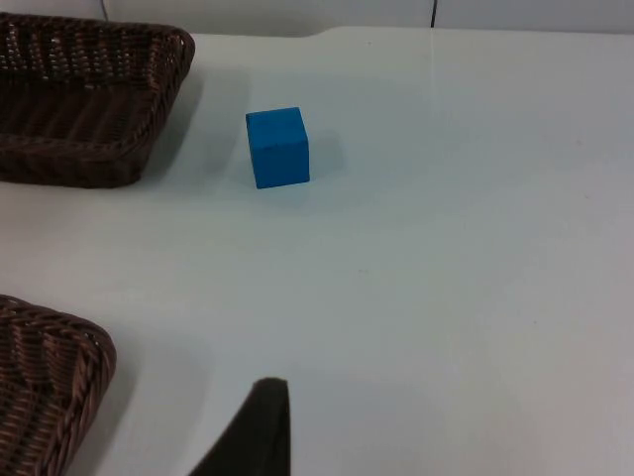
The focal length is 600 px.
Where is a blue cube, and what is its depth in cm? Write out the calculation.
Position in the image: (278, 139)
Edges: (274, 110), (284, 184)
Size in the image = √((284 - 274)² + (184 - 110)²) = 75 px
True size ≈ 6.5 cm
Depth = focal length · true size / size in the image = 600 · 6.5 / 75 = 52.0 cm
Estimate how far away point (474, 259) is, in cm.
49.2
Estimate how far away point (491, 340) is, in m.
0.443
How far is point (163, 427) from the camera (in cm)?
40.2
